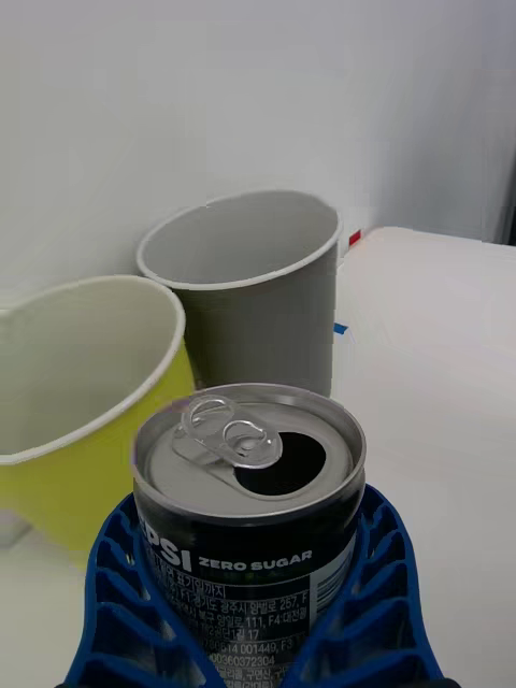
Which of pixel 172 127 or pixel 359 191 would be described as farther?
pixel 359 191

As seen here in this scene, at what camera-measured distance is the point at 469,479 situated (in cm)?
42.0

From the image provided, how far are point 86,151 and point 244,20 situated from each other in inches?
9.67

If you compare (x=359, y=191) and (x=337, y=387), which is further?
(x=359, y=191)

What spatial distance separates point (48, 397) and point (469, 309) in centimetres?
56.1

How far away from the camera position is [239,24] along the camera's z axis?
463 millimetres

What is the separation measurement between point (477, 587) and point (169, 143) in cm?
51.2

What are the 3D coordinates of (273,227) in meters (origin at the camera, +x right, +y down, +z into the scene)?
(0.021, -0.145, 0.514)

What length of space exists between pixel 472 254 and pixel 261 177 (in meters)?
0.40

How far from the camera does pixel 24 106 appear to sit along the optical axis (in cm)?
34.0

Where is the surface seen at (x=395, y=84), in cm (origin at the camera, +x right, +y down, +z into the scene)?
(23.7, -44.9, 71.7)

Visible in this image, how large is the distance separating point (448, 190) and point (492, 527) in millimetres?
903

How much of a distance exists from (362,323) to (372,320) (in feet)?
0.05

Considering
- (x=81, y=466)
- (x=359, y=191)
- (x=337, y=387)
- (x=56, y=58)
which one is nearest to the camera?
(x=81, y=466)

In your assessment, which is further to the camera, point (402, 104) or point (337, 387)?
point (402, 104)

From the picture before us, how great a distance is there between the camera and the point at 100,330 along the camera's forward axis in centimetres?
41.8

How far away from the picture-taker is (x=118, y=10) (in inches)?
14.56

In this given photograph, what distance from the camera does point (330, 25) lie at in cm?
56.2

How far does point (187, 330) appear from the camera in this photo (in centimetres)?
40.9

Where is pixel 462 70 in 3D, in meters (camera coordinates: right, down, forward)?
(0.436, -0.584, 0.885)

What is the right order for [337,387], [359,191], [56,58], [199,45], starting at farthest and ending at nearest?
[359,191] → [337,387] → [199,45] → [56,58]

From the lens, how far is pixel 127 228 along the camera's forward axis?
447mm

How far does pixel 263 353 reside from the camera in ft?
1.36
